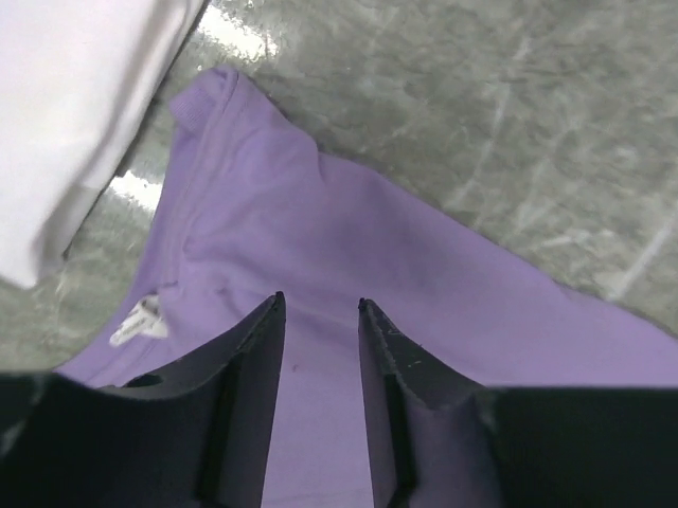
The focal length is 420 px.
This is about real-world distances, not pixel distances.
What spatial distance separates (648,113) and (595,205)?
0.165ft

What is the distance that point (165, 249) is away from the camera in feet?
0.674

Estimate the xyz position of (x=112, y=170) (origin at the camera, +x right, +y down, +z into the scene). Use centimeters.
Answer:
(-9.7, -3.7, 17.7)

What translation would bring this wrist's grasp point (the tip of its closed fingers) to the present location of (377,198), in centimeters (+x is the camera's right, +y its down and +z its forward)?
(2.6, -4.7, 5.9)

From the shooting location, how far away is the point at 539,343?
0.254 meters

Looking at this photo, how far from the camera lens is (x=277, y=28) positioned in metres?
0.175

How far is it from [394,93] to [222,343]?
143 millimetres

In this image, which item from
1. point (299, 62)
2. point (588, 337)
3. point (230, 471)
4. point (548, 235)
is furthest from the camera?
point (588, 337)

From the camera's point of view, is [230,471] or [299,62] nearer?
[230,471]

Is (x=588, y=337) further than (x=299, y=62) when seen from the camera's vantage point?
Yes

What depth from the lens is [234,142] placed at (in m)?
0.190

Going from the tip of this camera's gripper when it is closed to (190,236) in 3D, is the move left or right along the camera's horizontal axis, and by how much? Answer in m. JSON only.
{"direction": "left", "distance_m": 0.067}

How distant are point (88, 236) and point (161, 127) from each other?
6.6cm

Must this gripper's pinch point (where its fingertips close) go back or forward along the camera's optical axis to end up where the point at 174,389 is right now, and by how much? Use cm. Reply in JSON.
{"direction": "back", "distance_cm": 8.3}

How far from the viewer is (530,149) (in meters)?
0.207

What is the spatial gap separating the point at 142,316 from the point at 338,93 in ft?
0.473

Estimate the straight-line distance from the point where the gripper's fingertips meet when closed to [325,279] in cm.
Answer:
7.3

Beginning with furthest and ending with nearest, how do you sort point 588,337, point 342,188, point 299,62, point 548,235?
point 588,337
point 548,235
point 342,188
point 299,62

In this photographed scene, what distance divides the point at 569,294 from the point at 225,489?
23.3cm

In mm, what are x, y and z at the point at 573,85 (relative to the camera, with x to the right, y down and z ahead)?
(114, -83, 197)

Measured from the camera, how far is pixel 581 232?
0.749 feet

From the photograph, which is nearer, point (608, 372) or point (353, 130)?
point (353, 130)

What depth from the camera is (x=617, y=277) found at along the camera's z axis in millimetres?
243

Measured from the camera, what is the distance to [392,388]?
7.3cm

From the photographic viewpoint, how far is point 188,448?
56 mm

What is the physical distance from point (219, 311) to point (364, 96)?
127 millimetres

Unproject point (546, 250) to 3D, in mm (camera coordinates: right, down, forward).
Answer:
(117, -4, 230)
